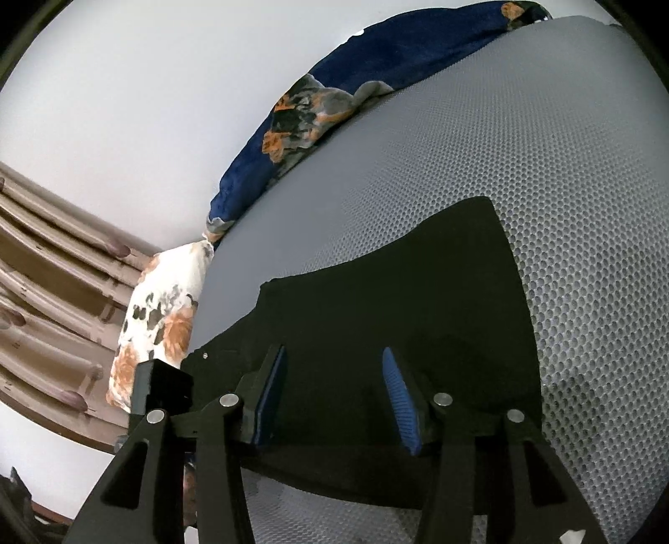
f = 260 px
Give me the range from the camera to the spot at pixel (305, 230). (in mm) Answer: 359 mm.
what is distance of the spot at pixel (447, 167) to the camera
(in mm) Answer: 212 mm.
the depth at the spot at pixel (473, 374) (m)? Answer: 0.130 m.
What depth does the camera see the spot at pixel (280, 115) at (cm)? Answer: 42.2 cm.
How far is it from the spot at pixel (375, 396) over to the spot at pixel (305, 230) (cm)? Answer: 25.4 cm.
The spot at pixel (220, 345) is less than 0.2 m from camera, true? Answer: No.
